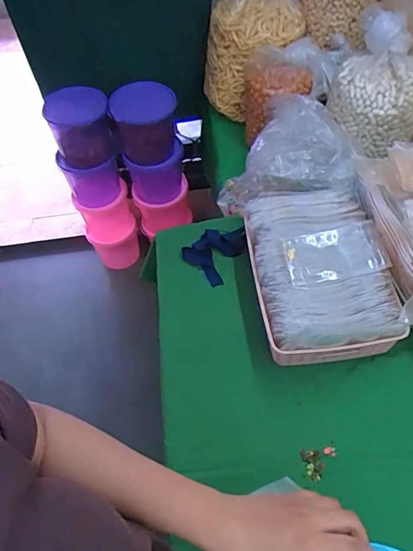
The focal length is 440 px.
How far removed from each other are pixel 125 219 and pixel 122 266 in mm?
243

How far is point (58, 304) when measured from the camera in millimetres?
1801

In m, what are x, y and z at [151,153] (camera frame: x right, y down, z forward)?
(-0.177, -0.395, 1.435)

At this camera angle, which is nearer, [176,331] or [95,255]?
[176,331]

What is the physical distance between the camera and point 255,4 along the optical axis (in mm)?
1271

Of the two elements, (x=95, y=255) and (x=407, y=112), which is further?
(x=95, y=255)

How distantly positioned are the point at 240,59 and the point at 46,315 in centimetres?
120.0

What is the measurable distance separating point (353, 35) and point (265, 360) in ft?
3.226

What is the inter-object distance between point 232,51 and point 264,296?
34.00 inches

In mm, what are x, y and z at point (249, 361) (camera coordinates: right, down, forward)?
(79, 159, 819)

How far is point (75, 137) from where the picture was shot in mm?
1451

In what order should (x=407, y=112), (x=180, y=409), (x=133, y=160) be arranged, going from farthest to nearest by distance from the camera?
1. (x=133, y=160)
2. (x=407, y=112)
3. (x=180, y=409)

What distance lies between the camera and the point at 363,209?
0.846 metres

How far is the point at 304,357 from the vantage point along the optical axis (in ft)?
2.544

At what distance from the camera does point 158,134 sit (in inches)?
55.61

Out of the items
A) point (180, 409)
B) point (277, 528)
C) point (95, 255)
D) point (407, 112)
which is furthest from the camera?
point (95, 255)

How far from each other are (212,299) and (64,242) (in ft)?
4.080

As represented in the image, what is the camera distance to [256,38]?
1235mm

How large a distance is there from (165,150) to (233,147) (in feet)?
0.837

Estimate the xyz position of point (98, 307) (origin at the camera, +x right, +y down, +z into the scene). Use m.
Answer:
(-0.427, 0.125, 1.749)

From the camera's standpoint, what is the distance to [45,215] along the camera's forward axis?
2.098m

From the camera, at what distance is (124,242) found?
1.732 m
